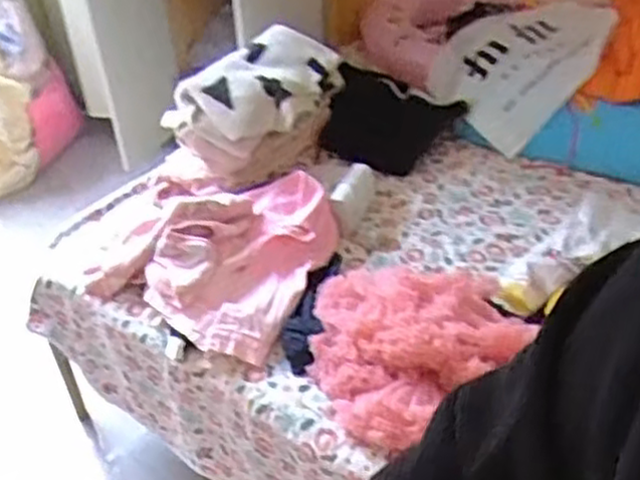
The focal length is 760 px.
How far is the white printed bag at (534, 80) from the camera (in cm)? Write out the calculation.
Endpoints: (612, 8), (486, 143)
Real span: about 43.8 cm
Span in the image = sqrt((612 - 486)^2 + (143 - 8)^2) = 185 px
Distance = focal length * real span / span in the image = 760 * 43.8 / 185 = 179.9 cm
